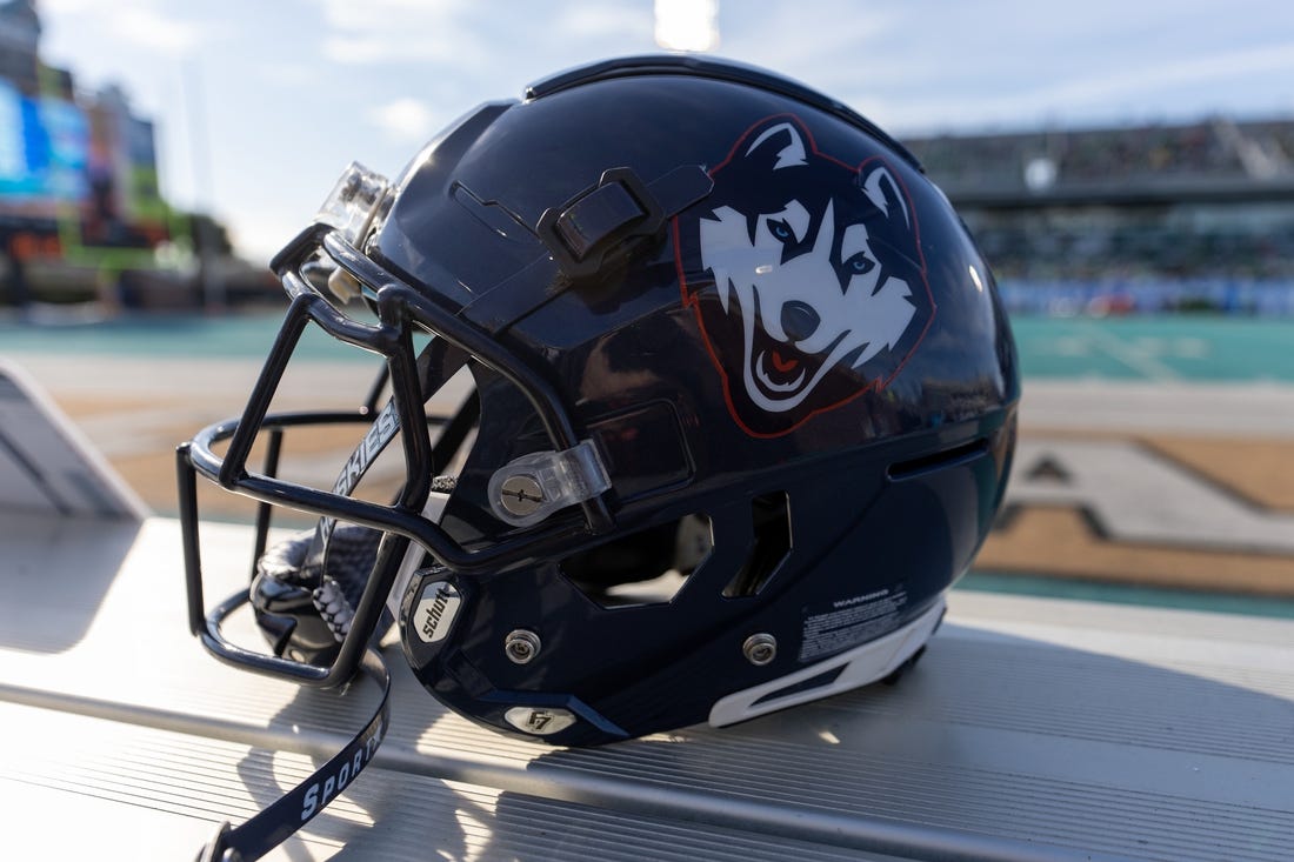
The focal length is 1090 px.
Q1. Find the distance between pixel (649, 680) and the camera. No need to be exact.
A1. 43 cm

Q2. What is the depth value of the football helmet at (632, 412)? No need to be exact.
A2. 41 cm

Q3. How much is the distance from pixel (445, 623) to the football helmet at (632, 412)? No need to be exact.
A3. 11 cm

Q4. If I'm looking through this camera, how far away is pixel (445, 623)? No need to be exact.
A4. 42 cm

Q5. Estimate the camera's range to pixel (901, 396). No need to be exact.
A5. 44 cm

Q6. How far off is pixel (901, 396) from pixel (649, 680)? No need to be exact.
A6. 15 cm

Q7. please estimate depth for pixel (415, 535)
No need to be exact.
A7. 38 cm

